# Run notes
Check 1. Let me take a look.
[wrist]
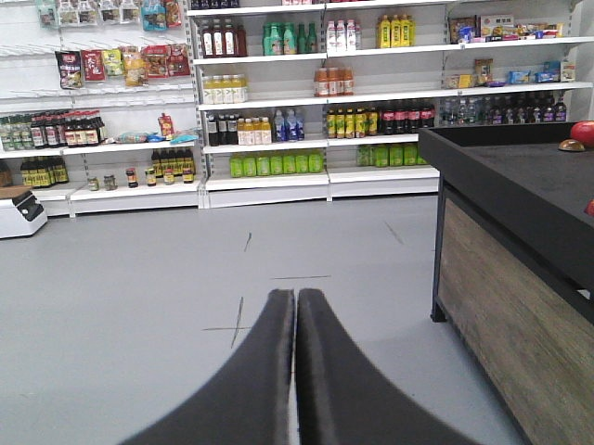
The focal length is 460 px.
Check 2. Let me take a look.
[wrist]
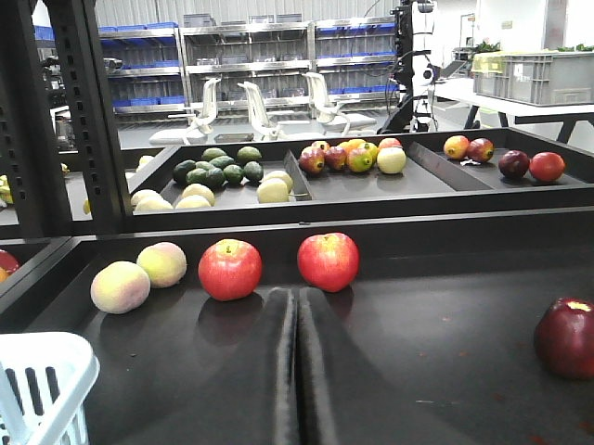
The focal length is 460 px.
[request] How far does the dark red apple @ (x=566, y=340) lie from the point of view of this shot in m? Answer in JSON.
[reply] {"estimate_m": 0.49}
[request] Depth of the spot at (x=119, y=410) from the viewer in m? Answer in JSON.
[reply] {"estimate_m": 0.51}
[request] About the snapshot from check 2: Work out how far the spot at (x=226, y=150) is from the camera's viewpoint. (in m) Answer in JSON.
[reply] {"estimate_m": 1.58}
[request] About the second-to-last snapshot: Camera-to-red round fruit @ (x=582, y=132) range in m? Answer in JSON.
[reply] {"estimate_m": 1.49}
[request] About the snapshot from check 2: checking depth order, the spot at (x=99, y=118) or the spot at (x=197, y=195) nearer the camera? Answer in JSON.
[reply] {"estimate": "spot at (x=99, y=118)"}
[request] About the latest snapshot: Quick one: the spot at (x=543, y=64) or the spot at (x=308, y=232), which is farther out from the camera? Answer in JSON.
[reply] {"estimate": "spot at (x=543, y=64)"}
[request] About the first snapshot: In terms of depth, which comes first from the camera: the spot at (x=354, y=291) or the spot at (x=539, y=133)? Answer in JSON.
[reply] {"estimate": "spot at (x=539, y=133)"}
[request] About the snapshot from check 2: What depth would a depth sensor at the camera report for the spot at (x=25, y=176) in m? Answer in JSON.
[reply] {"estimate_m": 0.81}
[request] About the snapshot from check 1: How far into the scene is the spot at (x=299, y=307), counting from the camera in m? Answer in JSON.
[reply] {"estimate_m": 0.11}
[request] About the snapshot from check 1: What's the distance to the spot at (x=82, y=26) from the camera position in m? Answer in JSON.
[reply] {"estimate_m": 3.16}
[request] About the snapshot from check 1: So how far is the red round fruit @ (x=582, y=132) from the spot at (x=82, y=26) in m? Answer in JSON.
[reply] {"estimate_m": 3.07}
